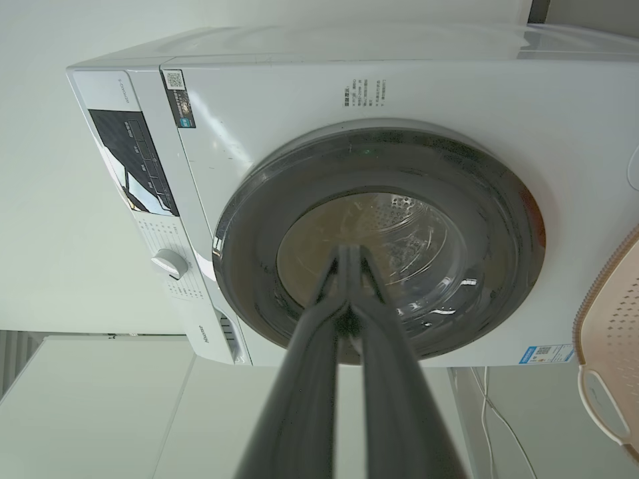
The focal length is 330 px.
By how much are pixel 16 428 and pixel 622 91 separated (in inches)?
76.44

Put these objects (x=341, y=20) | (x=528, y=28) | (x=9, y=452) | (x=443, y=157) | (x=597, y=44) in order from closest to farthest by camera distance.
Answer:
(x=443, y=157) → (x=597, y=44) → (x=528, y=28) → (x=341, y=20) → (x=9, y=452)

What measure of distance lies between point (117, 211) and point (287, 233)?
2.987ft

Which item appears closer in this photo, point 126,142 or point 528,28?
point 126,142

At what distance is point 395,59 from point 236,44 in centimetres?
25.7

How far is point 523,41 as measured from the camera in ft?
1.516

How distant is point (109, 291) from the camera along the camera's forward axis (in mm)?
1384

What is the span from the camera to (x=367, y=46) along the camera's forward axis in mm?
436

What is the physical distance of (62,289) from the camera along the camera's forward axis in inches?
54.62

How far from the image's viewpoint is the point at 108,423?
126.7 centimetres

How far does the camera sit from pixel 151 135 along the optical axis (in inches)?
16.87

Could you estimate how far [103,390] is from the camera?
137.2 cm

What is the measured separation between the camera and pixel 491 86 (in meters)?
0.356

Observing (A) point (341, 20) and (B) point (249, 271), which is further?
(A) point (341, 20)

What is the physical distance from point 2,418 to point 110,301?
56.4cm

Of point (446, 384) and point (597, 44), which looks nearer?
point (597, 44)

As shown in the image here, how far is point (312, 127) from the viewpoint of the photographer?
15.79 inches

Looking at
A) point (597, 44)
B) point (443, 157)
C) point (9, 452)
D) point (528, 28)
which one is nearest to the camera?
point (443, 157)

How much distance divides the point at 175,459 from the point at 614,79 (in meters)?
1.511

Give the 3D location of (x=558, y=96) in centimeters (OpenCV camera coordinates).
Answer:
(27.7, -16.7, 35.6)

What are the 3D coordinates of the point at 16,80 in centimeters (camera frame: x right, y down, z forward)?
(-82.0, -42.9, 90.7)

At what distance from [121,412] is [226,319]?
1006mm

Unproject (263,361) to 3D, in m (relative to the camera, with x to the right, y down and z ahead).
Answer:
(-0.120, 0.263, 0.721)
